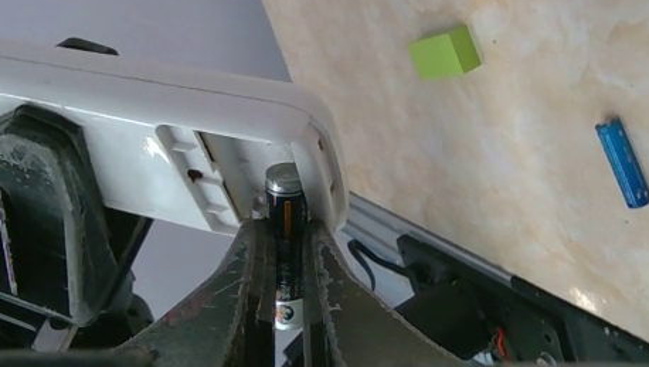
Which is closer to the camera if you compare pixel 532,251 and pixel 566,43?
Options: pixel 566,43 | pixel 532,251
pixel 566,43
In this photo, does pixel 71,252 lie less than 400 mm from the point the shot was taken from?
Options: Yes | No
Yes
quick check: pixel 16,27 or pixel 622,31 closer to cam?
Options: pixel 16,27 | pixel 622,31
pixel 622,31
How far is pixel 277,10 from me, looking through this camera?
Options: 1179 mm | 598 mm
598 mm
